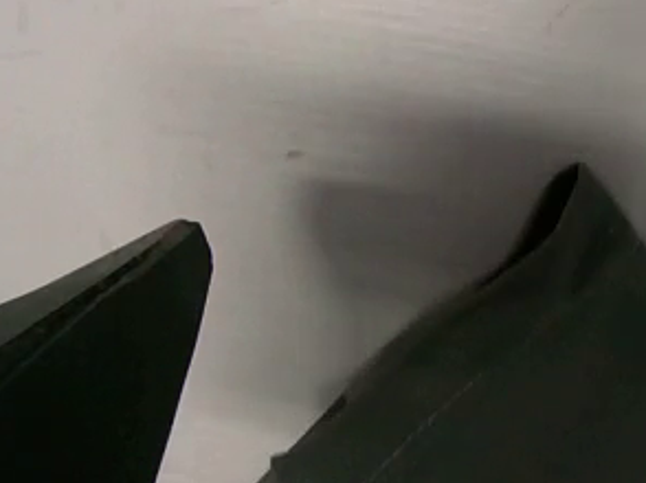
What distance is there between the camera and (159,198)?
0.197m

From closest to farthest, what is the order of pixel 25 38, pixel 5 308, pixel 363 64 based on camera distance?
1. pixel 5 308
2. pixel 363 64
3. pixel 25 38

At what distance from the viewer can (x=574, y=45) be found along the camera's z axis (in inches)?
6.04

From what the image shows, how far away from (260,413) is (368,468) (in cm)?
2.8

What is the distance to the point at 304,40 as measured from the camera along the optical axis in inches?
6.75

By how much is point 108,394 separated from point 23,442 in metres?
0.020

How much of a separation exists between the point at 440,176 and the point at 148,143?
64 millimetres

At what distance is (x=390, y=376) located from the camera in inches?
7.63

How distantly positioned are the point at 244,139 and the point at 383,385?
6.2cm

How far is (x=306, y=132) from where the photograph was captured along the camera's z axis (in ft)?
0.587

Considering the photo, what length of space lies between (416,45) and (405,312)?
5.8 centimetres

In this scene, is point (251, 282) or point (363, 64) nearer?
point (363, 64)

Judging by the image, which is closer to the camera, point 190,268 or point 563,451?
point 190,268

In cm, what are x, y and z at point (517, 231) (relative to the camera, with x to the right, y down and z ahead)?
(3.9, -0.2, 17.2)

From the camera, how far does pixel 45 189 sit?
20.6cm

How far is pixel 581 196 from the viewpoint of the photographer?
163mm

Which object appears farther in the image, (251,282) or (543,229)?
(251,282)

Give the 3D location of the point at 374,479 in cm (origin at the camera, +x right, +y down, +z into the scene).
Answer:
(1.2, 5.4, 20.3)

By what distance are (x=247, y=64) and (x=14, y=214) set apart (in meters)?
0.070

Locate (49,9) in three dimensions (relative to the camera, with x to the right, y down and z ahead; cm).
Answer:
(-5.7, -4.9, 18.8)

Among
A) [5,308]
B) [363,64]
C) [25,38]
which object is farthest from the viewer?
[25,38]

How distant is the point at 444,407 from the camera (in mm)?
191

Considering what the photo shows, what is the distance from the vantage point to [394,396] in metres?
0.195
